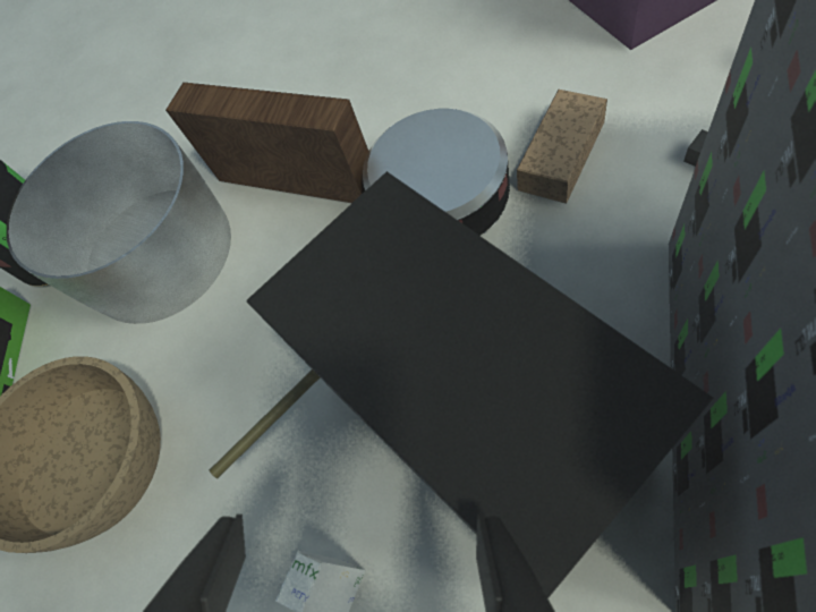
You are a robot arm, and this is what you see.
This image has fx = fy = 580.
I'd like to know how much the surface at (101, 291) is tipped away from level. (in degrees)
88
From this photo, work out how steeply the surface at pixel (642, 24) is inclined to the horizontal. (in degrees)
90
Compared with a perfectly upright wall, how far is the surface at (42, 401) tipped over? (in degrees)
15
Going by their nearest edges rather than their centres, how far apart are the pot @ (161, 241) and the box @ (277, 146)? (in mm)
10
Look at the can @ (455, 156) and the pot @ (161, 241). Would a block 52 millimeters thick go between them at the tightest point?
Yes
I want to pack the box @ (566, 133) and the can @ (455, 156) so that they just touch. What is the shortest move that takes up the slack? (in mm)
5
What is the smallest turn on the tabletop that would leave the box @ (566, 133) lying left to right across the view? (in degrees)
63
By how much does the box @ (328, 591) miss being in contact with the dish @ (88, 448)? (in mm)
111
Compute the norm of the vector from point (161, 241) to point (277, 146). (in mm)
87
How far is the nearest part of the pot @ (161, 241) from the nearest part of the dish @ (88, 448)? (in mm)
32
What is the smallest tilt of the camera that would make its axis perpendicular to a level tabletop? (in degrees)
29
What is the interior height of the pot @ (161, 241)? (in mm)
61
